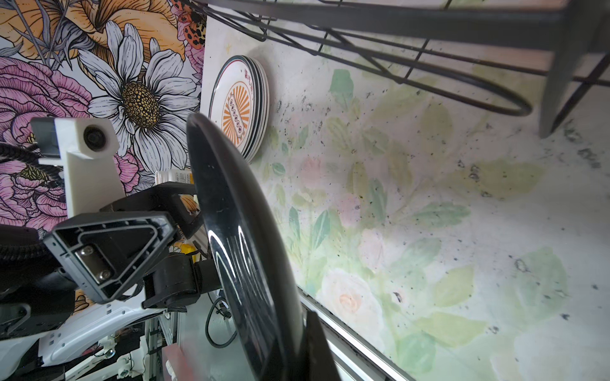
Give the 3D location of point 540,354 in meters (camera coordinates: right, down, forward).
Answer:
(0.167, 0.098, 0.147)

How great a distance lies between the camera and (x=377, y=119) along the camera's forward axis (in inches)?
9.00

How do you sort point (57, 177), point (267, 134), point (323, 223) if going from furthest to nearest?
point (57, 177) → point (267, 134) → point (323, 223)

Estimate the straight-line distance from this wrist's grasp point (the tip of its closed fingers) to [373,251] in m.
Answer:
0.16

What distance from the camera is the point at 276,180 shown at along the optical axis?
353mm

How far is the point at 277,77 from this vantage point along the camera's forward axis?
348mm

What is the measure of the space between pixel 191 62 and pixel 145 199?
568 millimetres

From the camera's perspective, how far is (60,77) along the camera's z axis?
46.6 centimetres

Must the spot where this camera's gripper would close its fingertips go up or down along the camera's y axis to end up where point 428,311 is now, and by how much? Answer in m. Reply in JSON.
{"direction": "down", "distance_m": 0.044}

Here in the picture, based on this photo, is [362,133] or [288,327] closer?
[288,327]

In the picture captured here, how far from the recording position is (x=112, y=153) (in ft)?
0.68

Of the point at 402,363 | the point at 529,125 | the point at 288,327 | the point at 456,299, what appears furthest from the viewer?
the point at 402,363

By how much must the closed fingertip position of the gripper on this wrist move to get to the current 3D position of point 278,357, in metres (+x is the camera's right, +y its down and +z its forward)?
(-0.005, -0.006, -0.030)

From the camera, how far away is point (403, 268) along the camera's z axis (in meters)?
0.21

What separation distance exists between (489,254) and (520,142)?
8.0cm

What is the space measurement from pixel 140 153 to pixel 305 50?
53.2 cm

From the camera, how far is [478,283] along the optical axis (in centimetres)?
17.0

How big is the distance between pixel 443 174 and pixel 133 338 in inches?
56.66

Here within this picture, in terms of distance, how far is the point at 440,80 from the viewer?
0.614ft

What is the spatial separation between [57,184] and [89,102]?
0.634 ft

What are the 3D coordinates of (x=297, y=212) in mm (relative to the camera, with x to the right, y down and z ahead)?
(-2, 16, 318)

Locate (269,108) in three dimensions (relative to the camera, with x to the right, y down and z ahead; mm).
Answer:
(-50, -149, 365)

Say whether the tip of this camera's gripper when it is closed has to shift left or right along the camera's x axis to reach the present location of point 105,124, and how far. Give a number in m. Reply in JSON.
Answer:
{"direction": "left", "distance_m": 0.181}

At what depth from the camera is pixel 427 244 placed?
196 millimetres

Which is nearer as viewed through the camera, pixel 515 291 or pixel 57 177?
pixel 515 291

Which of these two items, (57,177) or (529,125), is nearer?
(529,125)

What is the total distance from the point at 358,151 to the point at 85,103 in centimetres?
63.9
